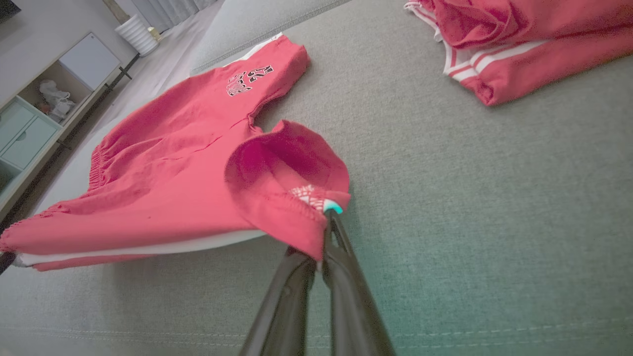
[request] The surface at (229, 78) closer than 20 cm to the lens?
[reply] no
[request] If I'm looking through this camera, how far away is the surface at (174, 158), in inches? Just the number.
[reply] 10.0
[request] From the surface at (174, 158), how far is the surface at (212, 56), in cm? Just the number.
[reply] 49.8
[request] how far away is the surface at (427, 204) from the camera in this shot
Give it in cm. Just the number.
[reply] 15.7
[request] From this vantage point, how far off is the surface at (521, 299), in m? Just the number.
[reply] 0.122
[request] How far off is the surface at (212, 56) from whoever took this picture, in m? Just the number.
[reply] 0.615
